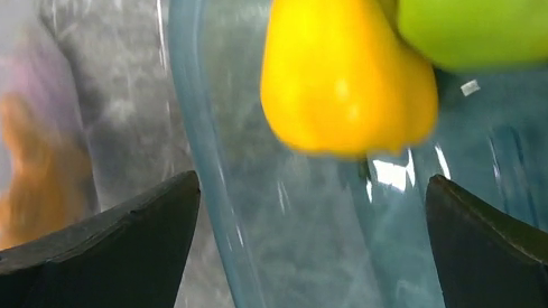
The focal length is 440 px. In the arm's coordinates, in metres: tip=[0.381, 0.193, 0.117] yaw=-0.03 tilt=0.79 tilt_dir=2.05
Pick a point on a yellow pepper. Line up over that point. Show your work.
Yellow pepper: at (350, 93)
Where the gripper would land: (349, 159)
Gap right in the image ≈ 0.001 m
Gap up in the image ≈ 0.028 m
Image right, in the arm's axes = (cos(yaw), sin(yaw)) = (cos(-0.03), sin(-0.03)) = (1.000, -0.030)
Image up, in the arm's axes = (-sin(yaw), cos(yaw)) = (0.030, 1.000)
Move = gap right · image right + gap up · image up = 0.001 · (1.000, -0.030) + 0.028 · (0.030, 1.000) = (0.002, 0.028) m
New position = tip + move = (0.381, 0.193) + (0.002, 0.028) = (0.383, 0.221) m
Distance to move = √(0.002² + 0.028²) = 0.028 m
Lined up already (within 0.02 m)? 0.028 ≥ 0.02, so no
